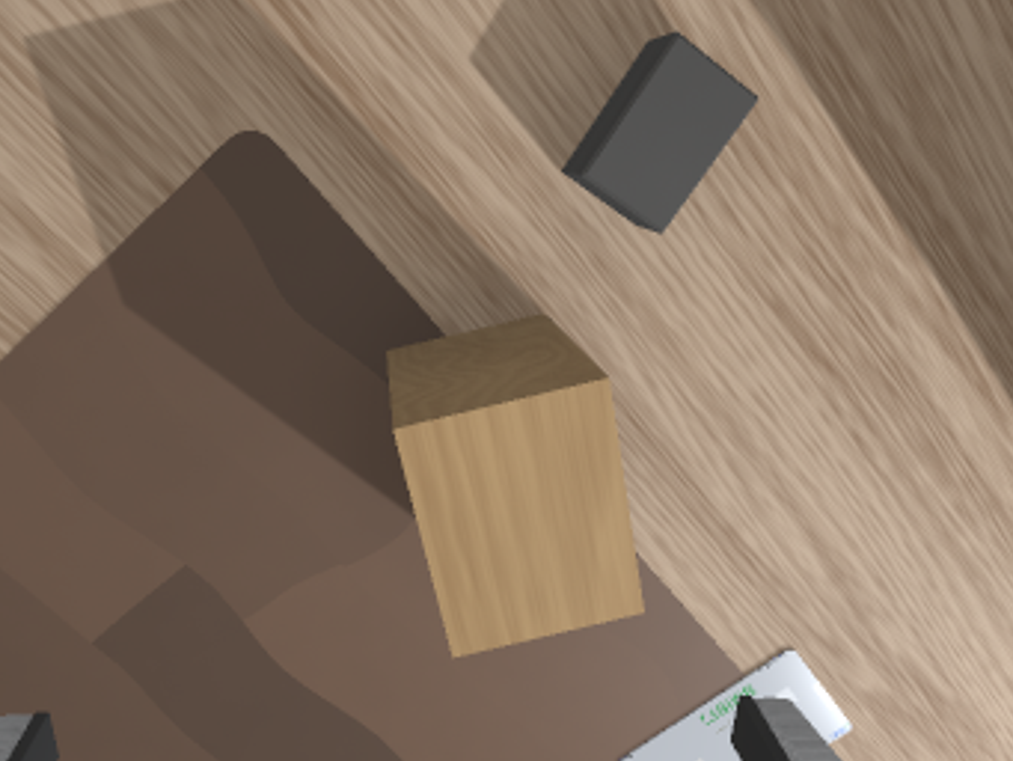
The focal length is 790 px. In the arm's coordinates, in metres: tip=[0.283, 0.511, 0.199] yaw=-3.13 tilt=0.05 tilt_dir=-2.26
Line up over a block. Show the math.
Block: pixel (515, 483)
Where the gripper would land: (382, 401)
Offset right in the picture ≈ 0.032 m
Offset up in the picture ≈ 0.002 m
Picture right, in the arm's axes = (cos(yaw), sin(yaw)) = (cos(-3.13), sin(-3.13)) = (-1.000, -0.012)
Picture up, in the arm's axes = (-sin(yaw), cos(yaw)) = (0.012, -1.000)
Move = offset right * picture right + offset up * picture up = 0.032 * (-1.000, -0.012) + 0.002 * (0.012, -1.000) = (-0.032, -0.002) m
New position = tip + move = (0.283, 0.511) + (-0.032, -0.002) = (0.251, 0.509) m
Distance to move = sqrt((-0.032)^2 + (-0.002)^2) = 0.032 m
Lined up already (within 0.02 m)? 0.032 >= 0.02, so no
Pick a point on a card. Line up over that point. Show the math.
Card: pixel (702, 753)
Where the gripper would land: (382, 401)
Offset right in the picture ≈ 0.132 m
Offset up in the picture ≈ -0.158 m
Picture right, in the arm's axes = (cos(yaw), sin(yaw)) = (cos(-3.13), sin(-3.13)) = (-1.000, -0.012)
Picture up, in the arm's axes = (-sin(yaw), cos(yaw)) = (0.012, -1.000)
Move = offset right * picture right + offset up * picture up = 0.132 * (-1.000, -0.012) + (-0.158) * (0.012, -1.000) = (-0.134, 0.156) m
New position = tip + move = (0.283, 0.511) + (-0.134, 0.156) = (0.149, 0.667) m
Distance to move = sqrt((-0.134)^2 + 0.156^2) = 0.206 m
Lined up already (within 0.02 m)? 0.206 >= 0.02, so no
